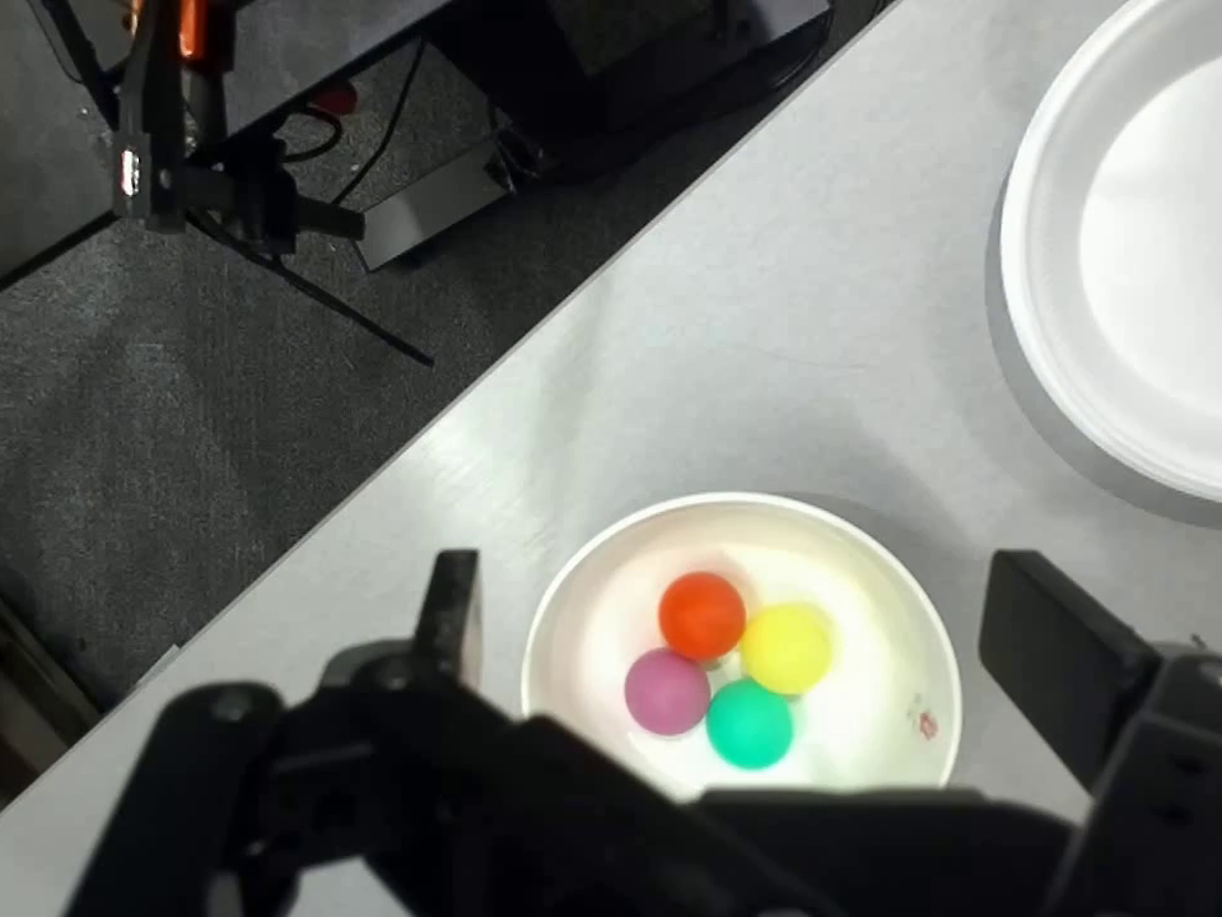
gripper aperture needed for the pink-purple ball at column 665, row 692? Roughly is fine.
4 cm

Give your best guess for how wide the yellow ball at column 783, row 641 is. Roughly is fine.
4 cm

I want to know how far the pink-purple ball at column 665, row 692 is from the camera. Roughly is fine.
42 cm

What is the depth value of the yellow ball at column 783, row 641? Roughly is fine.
41 cm

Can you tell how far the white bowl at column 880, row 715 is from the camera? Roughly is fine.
40 cm

